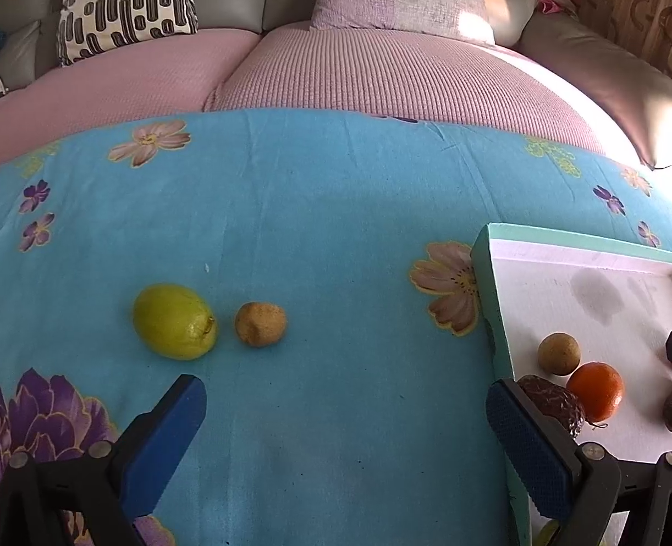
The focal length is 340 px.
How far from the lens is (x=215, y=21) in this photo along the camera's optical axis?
0.63 metres

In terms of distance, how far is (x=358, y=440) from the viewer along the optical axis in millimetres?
144

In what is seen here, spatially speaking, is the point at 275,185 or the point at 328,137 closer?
the point at 275,185

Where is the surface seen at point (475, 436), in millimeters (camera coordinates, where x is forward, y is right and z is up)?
(145, 70, -82)

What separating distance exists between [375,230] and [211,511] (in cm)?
19.1

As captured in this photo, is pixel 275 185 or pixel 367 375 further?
pixel 275 185

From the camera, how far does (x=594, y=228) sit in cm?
24.6

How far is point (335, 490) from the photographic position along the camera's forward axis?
0.13 m

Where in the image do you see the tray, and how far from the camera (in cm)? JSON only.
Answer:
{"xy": [485, 271], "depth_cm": 18.2}

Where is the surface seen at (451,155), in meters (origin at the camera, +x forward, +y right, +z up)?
(0.283, 0.105, 0.108)

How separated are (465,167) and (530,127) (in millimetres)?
195

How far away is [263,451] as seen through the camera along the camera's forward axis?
138mm

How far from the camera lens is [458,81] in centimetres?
39.7

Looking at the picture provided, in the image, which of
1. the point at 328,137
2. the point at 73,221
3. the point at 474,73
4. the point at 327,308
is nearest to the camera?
the point at 327,308

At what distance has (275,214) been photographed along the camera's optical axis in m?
0.23

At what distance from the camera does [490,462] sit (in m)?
0.14

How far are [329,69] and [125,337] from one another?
0.40 m

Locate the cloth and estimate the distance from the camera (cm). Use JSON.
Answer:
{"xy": [327, 199], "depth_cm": 23.8}

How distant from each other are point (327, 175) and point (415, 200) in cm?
7.0
